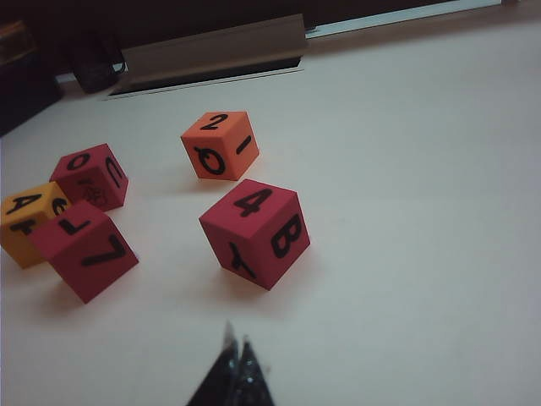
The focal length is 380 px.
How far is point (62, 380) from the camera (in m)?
0.249
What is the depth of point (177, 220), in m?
0.358
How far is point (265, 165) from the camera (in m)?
0.399
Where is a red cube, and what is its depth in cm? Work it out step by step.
Location: (89, 175)
Edge pixels: (63, 190), (122, 171)
Size in pixels = √((122 − 63)² + (190 − 171)²) = 62 px
Actual size ≈ 6.5 cm
Distance = focal length × actual size ÷ size in pixels = 380 × 6.5 ÷ 62 = 39.8 cm
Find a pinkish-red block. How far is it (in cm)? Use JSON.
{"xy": [254, 228], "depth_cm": 24.3}
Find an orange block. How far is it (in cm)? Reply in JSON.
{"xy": [221, 145], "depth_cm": 36.6}
